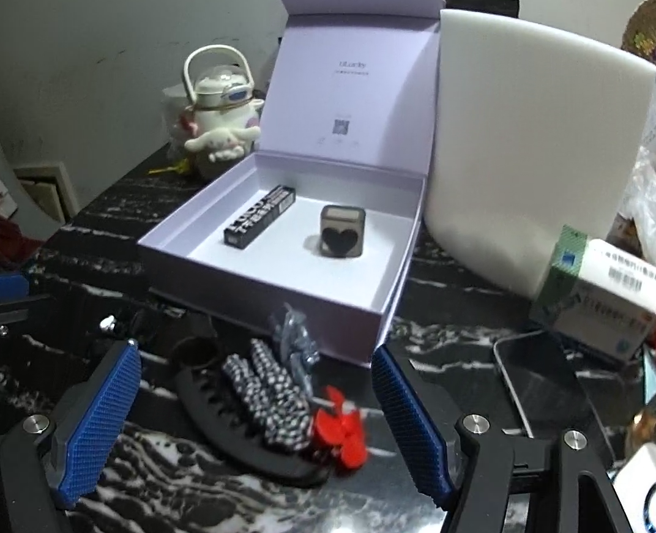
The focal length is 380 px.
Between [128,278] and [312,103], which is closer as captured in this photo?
[128,278]

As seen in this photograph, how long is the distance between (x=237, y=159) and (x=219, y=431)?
13.82 inches

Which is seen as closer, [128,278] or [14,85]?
[128,278]

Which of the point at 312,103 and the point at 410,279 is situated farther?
the point at 312,103

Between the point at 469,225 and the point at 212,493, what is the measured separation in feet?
1.067

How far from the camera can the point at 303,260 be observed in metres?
0.379

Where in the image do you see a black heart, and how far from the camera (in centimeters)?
(341,234), 36.5 centimeters

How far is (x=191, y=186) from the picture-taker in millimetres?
515

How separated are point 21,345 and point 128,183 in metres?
0.341

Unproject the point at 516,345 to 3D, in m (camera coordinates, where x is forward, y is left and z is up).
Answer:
(0.289, -0.163, -0.067)

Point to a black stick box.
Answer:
(261,218)

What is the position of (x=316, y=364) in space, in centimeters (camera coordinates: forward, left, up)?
(28.4, 0.7, -7.5)

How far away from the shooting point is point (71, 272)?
353 millimetres

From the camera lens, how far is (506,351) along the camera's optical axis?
28.4 centimetres

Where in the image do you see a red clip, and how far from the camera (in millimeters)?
(341, 429), 212 millimeters

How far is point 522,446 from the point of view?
7.8 centimetres

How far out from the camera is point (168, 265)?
0.303m

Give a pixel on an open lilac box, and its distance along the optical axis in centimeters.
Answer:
[264, 286], 27.3 centimeters

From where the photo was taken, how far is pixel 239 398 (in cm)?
23.5

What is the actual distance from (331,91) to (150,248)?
29.4 centimetres

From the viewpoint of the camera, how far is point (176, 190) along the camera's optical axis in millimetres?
507
